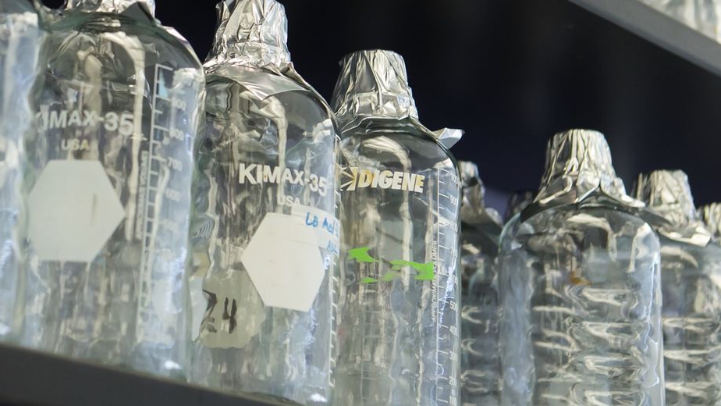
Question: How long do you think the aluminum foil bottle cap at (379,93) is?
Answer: That's around 0.10m.

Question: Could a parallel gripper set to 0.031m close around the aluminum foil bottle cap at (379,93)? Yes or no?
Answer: no

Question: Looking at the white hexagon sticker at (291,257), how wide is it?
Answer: 0.07m

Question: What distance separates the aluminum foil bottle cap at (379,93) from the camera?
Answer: The aluminum foil bottle cap at (379,93) sits about 1.50m away.

